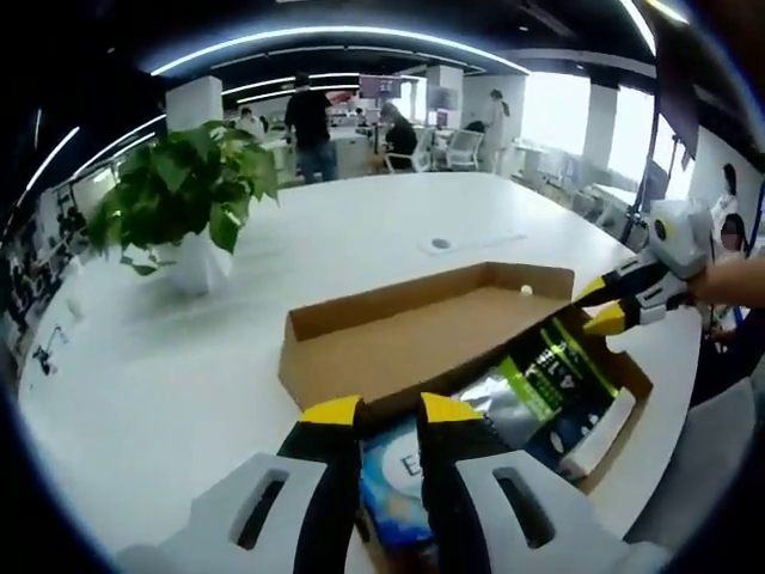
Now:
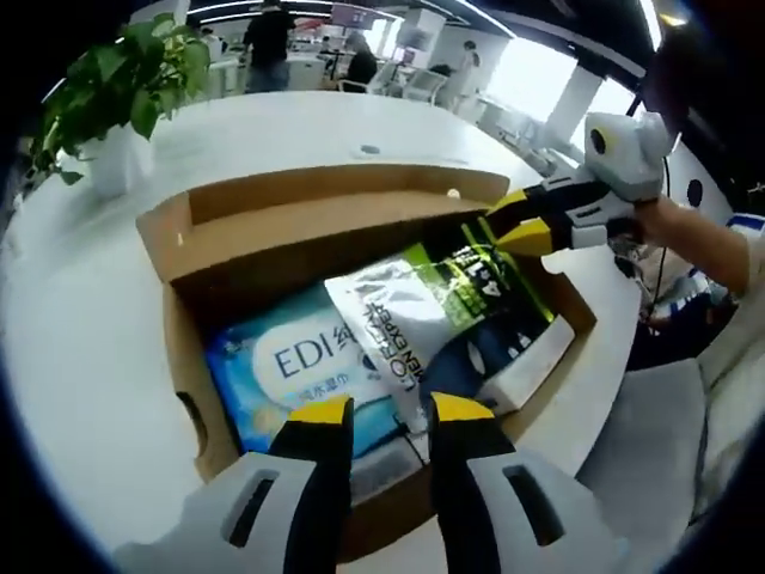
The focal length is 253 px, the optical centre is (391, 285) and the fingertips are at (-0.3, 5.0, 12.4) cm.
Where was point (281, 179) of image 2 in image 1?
[377, 298]
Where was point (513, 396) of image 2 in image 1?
[584, 465]
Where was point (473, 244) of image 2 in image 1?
[551, 346]
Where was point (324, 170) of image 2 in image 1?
[411, 284]
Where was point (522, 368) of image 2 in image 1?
[592, 441]
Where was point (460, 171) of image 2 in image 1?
[529, 267]
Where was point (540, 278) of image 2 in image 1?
[606, 360]
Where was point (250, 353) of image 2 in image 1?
[379, 459]
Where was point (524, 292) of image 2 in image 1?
[593, 377]
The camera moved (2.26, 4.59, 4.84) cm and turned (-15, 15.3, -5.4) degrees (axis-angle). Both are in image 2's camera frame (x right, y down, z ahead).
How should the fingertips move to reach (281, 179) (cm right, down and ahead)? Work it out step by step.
In image 1: (377, 298)
Lens distortion: too large to triangulate
Depth ≈ 24.1 cm
Right of the camera ≈ -12.0 cm
Down from the camera ≈ -11.5 cm
From the fingertips = (right, down, depth) - fingertips = (-12.0, -11.5, 24.1) - (-0.3, 5.0, 12.4) = (-11.7, -16.5, 11.7) cm
Would closing now pinch that exact spot? no
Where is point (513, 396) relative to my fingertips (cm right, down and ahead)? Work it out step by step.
In image 1: (584, 465)
Lens distortion: too large to triangulate
Depth ≈ 14.0 cm
Right of the camera ≈ 7.9 cm
Down from the camera ≈ 7.2 cm
From the fingertips = (right, down, depth) - fingertips = (7.9, 7.2, 14.0) - (-0.3, 5.0, 12.4) = (8.2, 2.2, 1.6) cm
Would closing now pinch that exact spot? no
